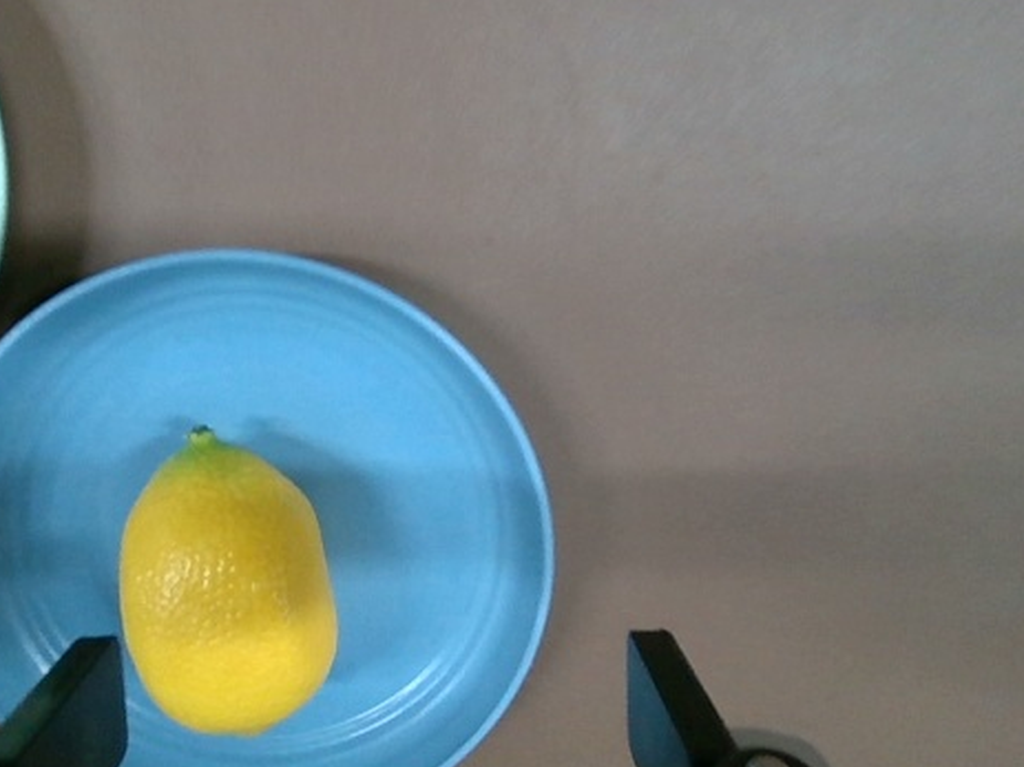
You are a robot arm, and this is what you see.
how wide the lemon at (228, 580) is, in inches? 2.3
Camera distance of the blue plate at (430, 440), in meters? 0.273
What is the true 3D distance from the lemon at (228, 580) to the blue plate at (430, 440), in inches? 3.0
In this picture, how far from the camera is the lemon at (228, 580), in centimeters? 23.1
